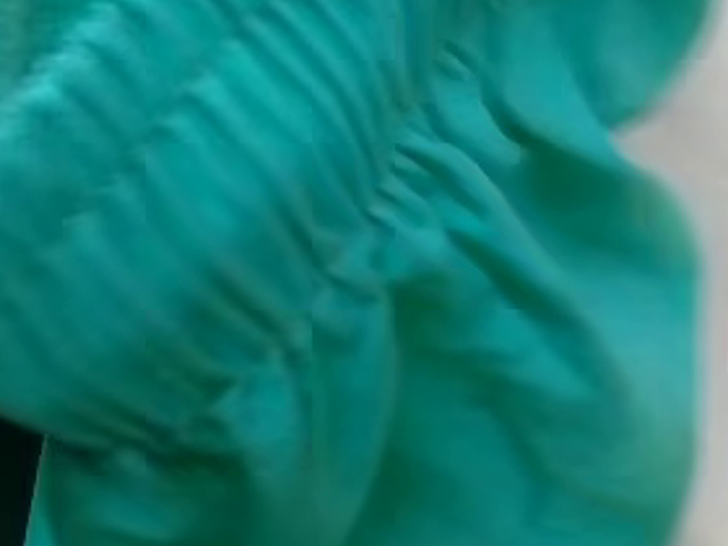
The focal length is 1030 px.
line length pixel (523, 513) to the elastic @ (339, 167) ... 2.2 inches
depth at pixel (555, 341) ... 4.5 inches
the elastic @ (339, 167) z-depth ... 3.2 inches
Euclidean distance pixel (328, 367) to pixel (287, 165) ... 0.8 inches
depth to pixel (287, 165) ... 3.0 inches
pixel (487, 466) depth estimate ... 4.6 inches
